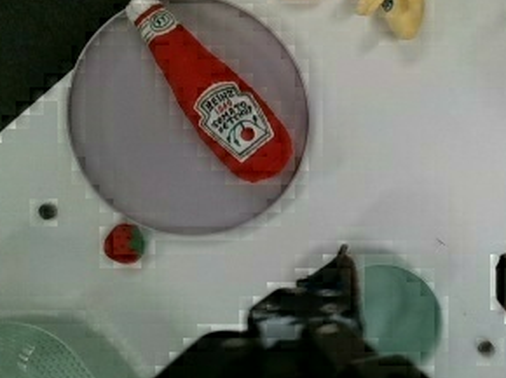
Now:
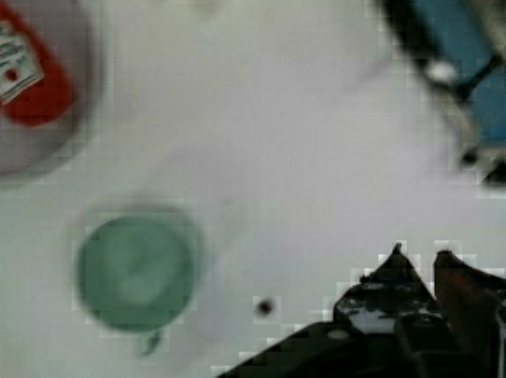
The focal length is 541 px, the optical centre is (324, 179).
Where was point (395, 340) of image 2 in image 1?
on the gripper
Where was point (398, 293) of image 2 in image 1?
on the gripper
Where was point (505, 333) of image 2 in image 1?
on the gripper
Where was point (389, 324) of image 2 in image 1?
on the gripper
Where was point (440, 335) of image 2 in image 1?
on the gripper
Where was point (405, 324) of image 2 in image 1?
on the gripper
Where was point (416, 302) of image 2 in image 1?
on the gripper
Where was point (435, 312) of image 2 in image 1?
on the gripper
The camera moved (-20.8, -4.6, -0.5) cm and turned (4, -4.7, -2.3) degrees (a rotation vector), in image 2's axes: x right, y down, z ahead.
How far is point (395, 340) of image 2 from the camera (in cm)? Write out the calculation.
Match in image 1: it moves with the camera, so can't triangulate
Depth by eye ≈ 10.9 cm
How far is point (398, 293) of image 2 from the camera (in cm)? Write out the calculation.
Match in image 1: it moves with the camera, so can't triangulate
Depth by eye ≈ 13.4 cm
